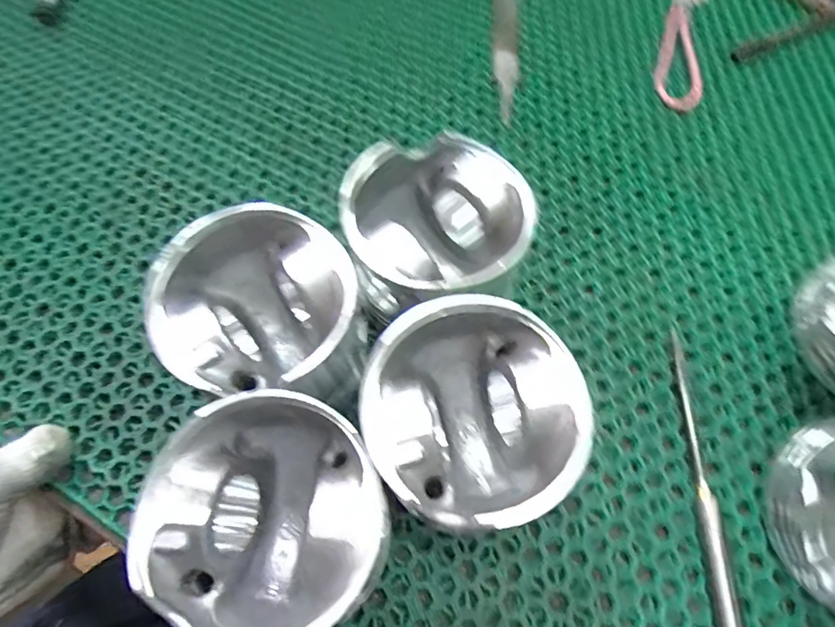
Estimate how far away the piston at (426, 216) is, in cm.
27.5
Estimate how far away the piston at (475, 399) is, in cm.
23.6
